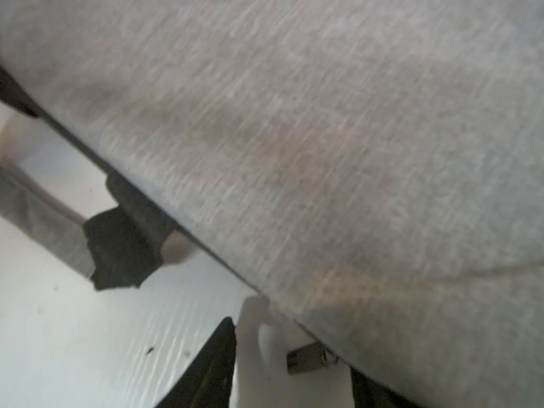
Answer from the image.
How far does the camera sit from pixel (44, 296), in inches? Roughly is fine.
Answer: 5 in
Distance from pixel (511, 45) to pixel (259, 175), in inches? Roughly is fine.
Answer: 5 in
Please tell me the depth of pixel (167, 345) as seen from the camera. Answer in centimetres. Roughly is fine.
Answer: 11 cm
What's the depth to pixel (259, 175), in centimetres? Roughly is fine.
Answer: 8 cm
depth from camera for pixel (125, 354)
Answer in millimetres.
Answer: 114 mm
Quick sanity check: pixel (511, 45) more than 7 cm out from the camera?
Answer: Yes
